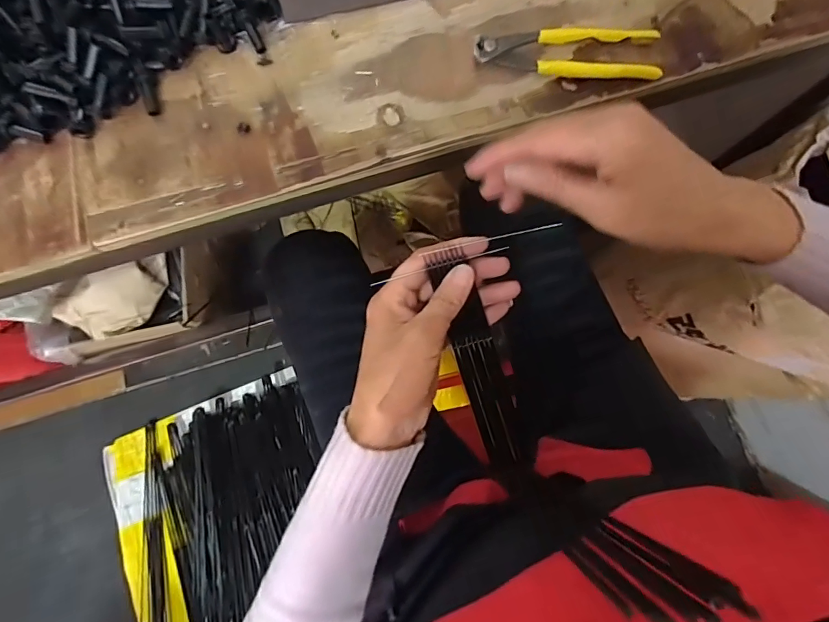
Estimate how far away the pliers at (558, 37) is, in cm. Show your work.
Opposite edges: (477, 63), (660, 67)
True span across the view: about 16.6 cm
Span in the image = sqrt((660 - 477)^2 + (67 - 63)^2) = 183 px
Focal length: about 440 px
Distance = focal length * true span / span in the image = 440 * 16.6 / 183 = 39.9 cm
